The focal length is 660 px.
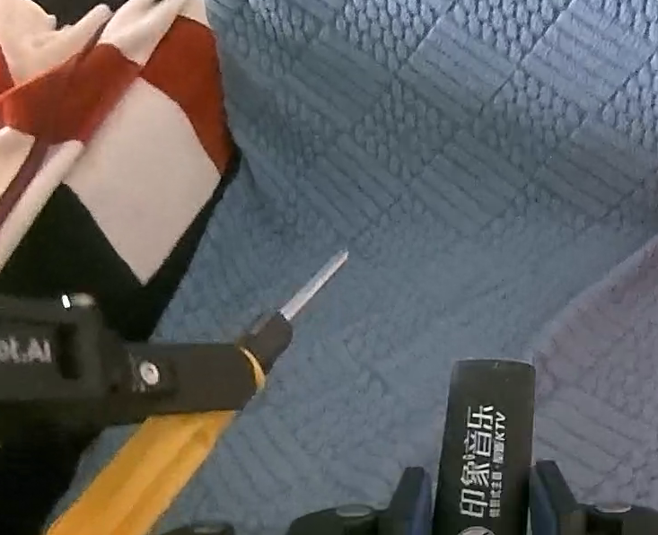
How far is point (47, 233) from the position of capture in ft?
1.350

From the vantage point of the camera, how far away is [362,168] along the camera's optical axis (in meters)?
0.505

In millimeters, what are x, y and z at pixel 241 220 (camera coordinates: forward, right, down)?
(524, -70, -38)

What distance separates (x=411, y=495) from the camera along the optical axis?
108 mm

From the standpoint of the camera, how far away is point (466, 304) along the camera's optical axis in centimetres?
42.2

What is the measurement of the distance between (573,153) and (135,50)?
1.123 feet

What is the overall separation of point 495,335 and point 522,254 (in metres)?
0.079

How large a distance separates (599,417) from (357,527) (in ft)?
0.894

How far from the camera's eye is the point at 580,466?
0.998ft

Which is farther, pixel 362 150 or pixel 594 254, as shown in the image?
pixel 362 150

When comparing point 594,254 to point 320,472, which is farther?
point 594,254

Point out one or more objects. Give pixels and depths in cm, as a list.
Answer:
- black printed lighter [483, 486]: 12.4 cm
- blue quilted textured bedspread [465, 83]: 44.6 cm

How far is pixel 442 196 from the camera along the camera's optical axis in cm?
49.2

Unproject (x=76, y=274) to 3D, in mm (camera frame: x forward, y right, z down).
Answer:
(430, -173, 1)

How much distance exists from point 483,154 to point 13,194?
326 mm

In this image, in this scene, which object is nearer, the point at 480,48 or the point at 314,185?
the point at 480,48

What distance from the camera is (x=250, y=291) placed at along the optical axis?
488 mm

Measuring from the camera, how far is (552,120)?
0.431 meters
